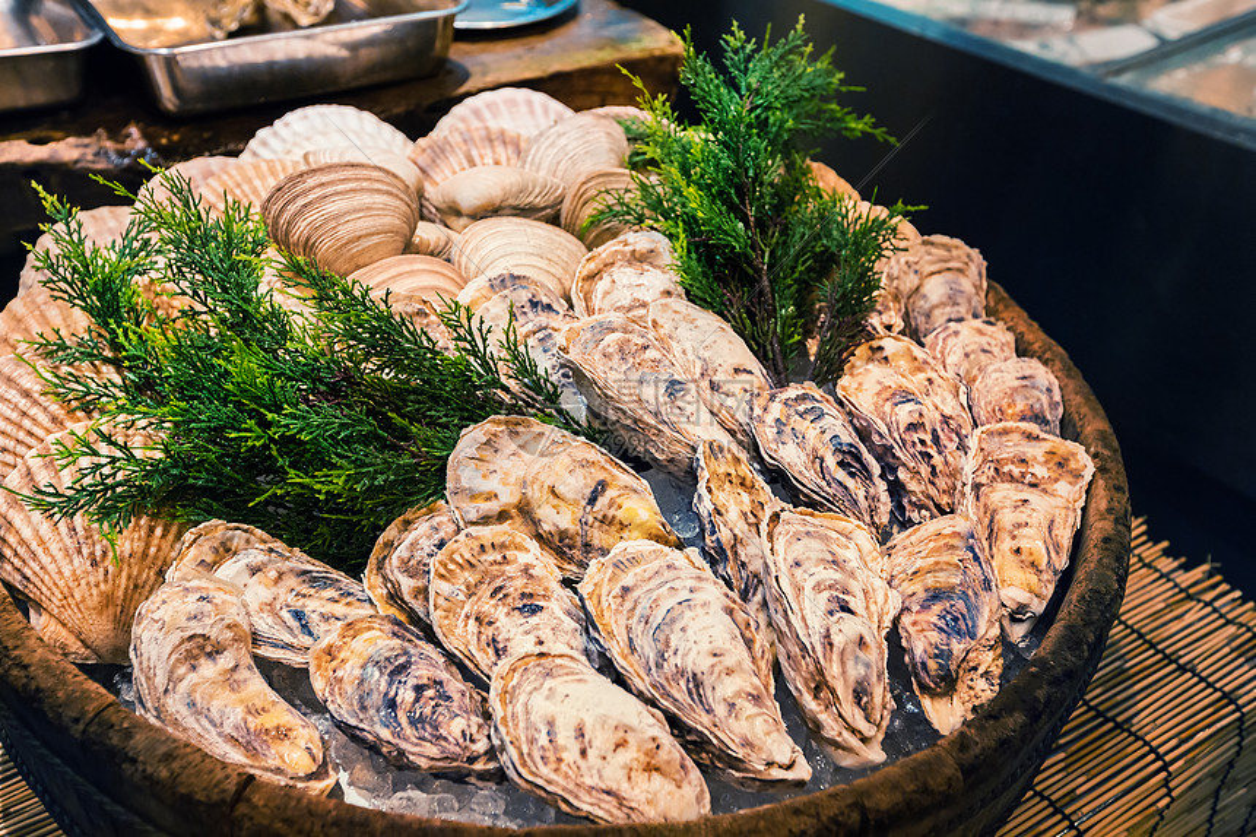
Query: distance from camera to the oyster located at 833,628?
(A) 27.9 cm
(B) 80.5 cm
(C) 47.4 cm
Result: C
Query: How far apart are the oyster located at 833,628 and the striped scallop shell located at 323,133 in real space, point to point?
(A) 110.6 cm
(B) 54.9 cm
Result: B
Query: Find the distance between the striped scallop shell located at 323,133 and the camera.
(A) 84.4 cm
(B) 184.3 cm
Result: A
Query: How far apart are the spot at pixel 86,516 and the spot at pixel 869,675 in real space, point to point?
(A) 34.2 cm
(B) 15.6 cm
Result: A
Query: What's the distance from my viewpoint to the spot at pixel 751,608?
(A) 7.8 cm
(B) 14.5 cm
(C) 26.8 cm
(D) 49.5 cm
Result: D
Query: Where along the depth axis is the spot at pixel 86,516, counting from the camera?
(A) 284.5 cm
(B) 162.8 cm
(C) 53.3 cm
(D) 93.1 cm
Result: C
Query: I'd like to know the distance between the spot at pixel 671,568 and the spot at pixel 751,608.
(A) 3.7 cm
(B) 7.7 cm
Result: A
